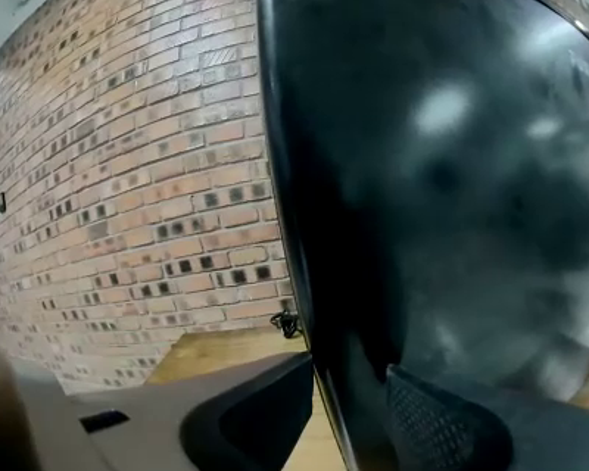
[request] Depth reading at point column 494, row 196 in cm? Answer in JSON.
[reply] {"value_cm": 7.3}
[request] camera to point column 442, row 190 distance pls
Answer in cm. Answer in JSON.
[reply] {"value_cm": 8.2}
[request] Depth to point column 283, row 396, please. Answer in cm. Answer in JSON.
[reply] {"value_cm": 7.7}
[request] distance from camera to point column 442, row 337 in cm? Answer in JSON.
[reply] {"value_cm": 8.7}
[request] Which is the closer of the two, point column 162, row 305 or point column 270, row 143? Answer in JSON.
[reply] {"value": "point column 270, row 143"}
